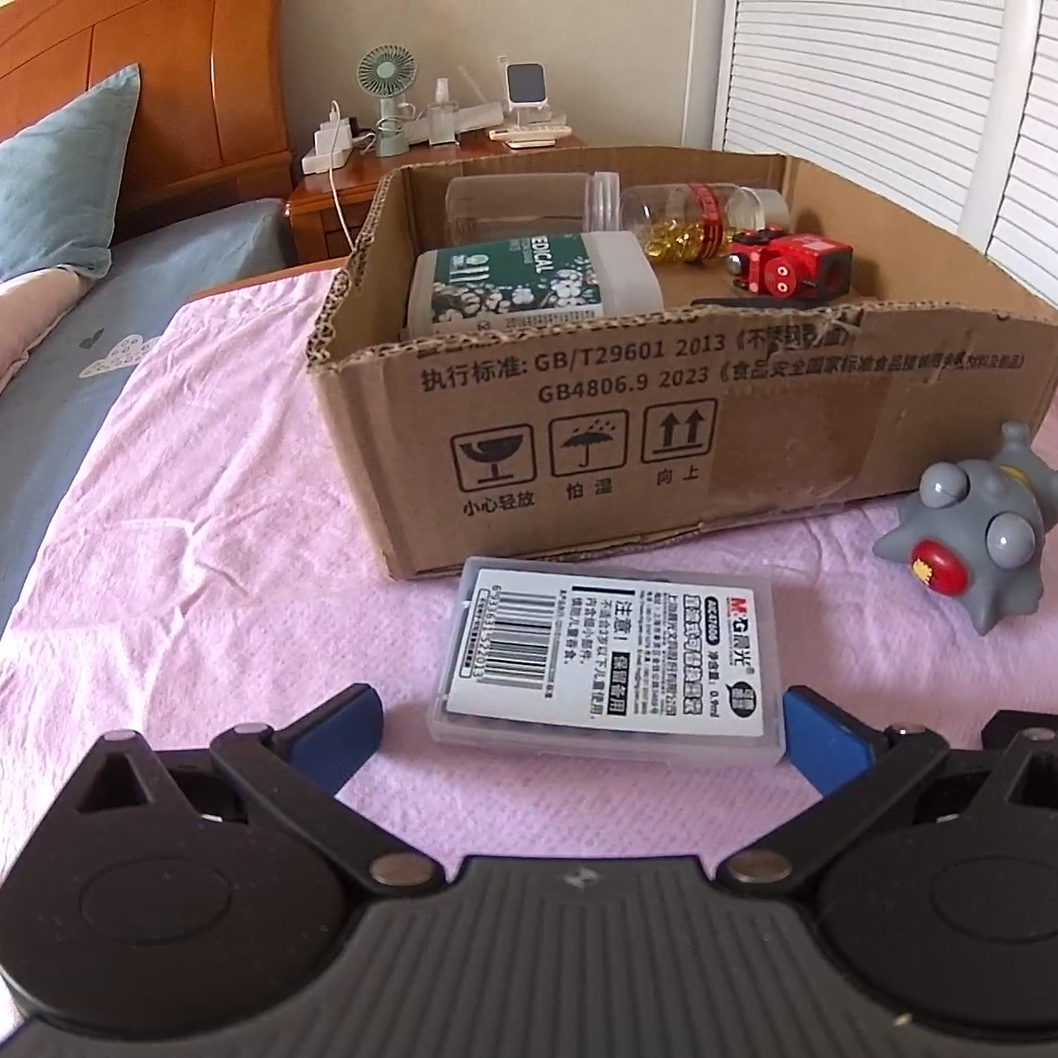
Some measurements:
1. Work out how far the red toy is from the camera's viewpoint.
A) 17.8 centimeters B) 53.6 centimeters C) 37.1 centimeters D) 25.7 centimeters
D) 25.7 centimeters
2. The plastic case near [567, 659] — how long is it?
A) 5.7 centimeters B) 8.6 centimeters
B) 8.6 centimeters
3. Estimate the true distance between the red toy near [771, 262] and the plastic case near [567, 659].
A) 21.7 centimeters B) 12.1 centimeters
A) 21.7 centimeters
